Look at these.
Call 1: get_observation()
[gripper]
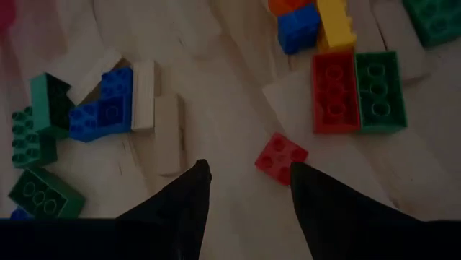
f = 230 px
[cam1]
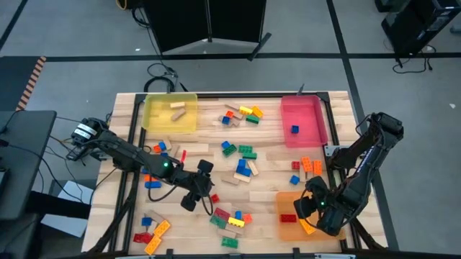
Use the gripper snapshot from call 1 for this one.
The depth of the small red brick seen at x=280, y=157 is 18.4 centimetres.
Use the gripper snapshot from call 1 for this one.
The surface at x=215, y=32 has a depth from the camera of 25.2 centimetres.
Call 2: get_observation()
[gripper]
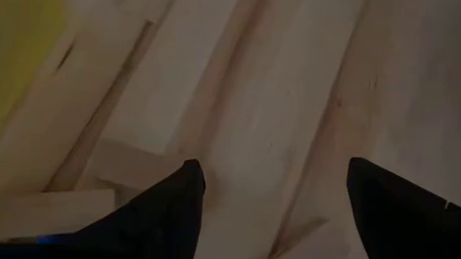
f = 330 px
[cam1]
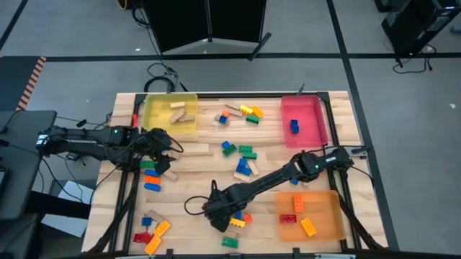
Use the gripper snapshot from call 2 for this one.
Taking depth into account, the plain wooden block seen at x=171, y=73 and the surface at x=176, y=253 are 17.5 centimetres apart.
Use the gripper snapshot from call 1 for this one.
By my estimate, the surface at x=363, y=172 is 18.8 centimetres from the camera.
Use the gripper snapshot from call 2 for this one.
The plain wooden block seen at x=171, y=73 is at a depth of 23.8 centimetres.
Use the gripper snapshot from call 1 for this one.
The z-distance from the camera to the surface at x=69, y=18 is 30.5 centimetres.
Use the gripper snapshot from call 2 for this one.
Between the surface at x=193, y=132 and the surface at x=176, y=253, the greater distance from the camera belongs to the surface at x=193, y=132.
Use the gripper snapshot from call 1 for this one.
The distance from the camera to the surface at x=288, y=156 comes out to 18.2 centimetres.
